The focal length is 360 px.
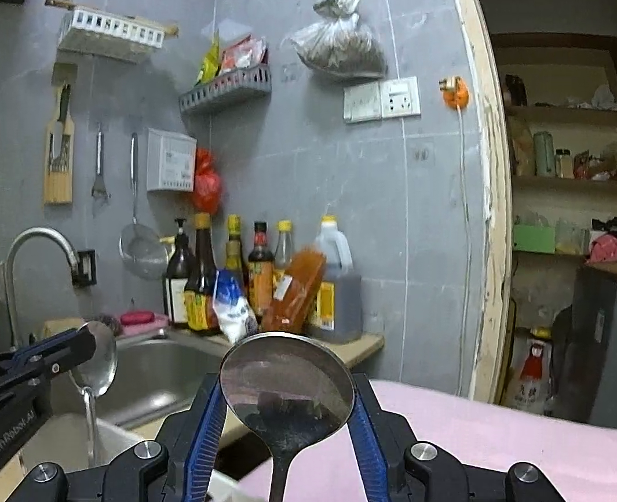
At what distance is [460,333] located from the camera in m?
0.652

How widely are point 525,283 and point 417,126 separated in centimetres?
138.7

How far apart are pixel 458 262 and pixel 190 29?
3.293 feet

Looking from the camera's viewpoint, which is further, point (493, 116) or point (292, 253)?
point (292, 253)

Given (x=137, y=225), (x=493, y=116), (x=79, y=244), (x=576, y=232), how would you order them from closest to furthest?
1. (x=493, y=116)
2. (x=79, y=244)
3. (x=137, y=225)
4. (x=576, y=232)

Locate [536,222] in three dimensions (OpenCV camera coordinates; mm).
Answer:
(1227, -183, 1638)

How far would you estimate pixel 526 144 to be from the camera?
1593 millimetres

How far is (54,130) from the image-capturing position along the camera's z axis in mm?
614

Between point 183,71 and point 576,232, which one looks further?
point 576,232

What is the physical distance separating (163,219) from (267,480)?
2.499ft

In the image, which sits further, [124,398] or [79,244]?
[79,244]

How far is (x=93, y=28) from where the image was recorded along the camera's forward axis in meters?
0.564

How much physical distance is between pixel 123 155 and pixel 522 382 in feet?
5.696

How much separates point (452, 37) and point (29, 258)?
101.1 centimetres

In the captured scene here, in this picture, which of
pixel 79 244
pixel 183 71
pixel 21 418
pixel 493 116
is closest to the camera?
pixel 21 418

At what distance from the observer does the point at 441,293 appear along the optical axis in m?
0.671

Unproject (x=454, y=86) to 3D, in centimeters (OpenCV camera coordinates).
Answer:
(28.8, -32.7, 60.5)

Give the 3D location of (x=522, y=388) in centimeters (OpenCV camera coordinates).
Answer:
(98.4, 58.0, 131.2)

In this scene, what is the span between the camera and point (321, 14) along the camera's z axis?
684mm

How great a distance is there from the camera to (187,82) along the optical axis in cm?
93.5

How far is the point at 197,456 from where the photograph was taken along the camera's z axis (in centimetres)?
7.1

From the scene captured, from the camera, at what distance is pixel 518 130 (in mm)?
1613

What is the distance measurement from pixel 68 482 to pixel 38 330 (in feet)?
2.549
